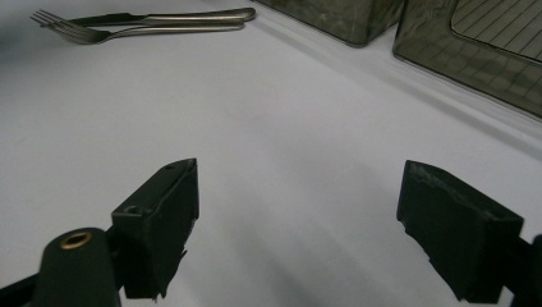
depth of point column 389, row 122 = 17.3 cm
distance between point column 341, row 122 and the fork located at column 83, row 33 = 26.9 cm
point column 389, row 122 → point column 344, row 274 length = 9.8 cm
